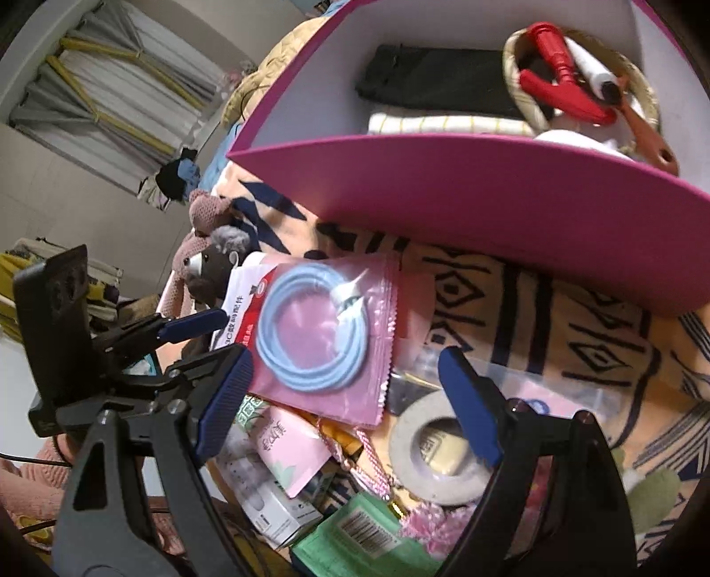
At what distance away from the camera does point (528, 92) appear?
0.118 m

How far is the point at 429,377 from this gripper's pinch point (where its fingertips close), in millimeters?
53

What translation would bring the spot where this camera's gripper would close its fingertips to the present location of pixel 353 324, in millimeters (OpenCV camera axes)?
(4, -10, 28)

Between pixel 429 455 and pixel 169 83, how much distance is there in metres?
2.587

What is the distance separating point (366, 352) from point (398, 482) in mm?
80

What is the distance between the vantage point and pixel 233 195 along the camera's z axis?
37.9 cm

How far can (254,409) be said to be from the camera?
0.604 ft

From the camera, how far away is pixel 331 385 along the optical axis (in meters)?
0.151

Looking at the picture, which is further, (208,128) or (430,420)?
(208,128)

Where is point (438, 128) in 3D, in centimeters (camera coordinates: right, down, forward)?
(7.1, -11.4, 17.7)

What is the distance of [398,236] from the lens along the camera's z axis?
19.8 cm

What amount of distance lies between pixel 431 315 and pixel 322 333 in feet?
0.226

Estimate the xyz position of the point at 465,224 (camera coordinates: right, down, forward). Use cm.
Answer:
(6.0, -2.7, 12.6)

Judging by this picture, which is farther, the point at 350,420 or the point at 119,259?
the point at 119,259

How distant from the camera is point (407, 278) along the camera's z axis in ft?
0.590

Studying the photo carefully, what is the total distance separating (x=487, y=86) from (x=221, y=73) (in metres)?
2.549

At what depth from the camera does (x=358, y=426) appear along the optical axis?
0.143 meters

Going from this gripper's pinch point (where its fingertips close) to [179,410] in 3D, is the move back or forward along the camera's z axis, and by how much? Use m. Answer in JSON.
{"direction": "back", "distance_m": 0.062}

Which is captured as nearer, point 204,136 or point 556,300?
point 556,300

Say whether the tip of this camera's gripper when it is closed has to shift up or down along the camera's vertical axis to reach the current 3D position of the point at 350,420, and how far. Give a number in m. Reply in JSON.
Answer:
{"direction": "down", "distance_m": 0.044}

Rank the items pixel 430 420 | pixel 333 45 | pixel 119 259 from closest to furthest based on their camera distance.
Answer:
1. pixel 430 420
2. pixel 333 45
3. pixel 119 259

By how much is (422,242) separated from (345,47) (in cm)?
20.9

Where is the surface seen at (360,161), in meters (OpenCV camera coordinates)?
(0.007, -0.050, 0.109)

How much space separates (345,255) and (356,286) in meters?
0.056

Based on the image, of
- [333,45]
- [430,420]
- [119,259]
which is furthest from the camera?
[119,259]

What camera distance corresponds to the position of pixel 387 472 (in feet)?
0.415

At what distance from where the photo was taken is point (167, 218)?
1.685 metres
